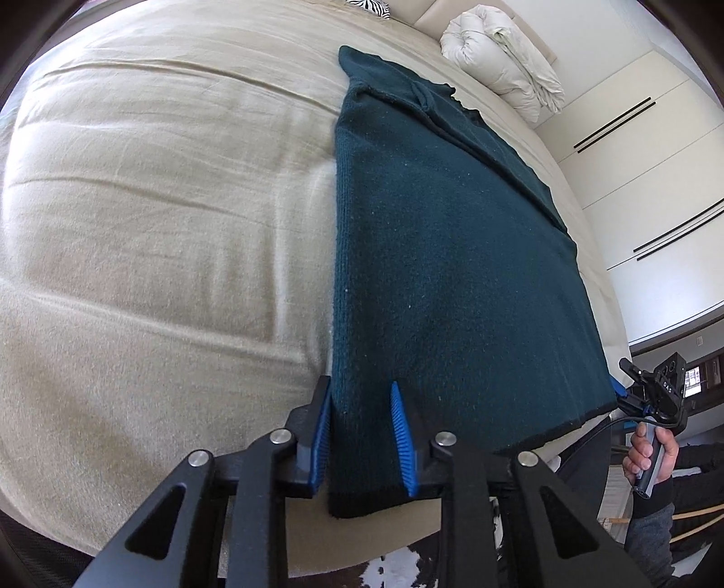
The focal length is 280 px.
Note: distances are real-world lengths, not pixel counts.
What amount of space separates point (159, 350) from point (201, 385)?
0.018 metres

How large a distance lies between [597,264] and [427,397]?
0.769 meters

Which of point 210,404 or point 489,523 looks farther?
point 210,404

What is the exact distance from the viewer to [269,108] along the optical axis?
130 mm

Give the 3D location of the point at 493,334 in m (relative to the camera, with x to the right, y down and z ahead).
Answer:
(0.083, 0.016, 0.167)

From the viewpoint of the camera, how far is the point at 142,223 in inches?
2.97

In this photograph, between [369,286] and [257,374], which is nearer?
[257,374]

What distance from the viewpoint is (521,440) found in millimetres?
149

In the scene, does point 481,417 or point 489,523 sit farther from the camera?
point 481,417

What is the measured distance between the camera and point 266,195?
4.33 inches

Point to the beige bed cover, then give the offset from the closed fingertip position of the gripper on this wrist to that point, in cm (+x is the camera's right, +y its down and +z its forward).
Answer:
[159,226], offset (-7.6, -6.6, -5.1)

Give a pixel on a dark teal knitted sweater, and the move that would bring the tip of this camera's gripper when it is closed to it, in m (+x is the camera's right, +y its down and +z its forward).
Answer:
(444, 253), offset (0.050, -0.070, 0.036)

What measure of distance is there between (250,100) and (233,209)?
0.093 m

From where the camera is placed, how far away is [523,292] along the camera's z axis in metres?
0.208

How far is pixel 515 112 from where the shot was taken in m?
0.847

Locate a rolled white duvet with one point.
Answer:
(502, 54)

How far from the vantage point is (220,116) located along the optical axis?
109mm

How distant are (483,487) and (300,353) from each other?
0.074 metres

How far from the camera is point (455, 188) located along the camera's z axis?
207 mm

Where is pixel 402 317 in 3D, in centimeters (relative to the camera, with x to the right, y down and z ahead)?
(1.8, 0.3, 13.2)
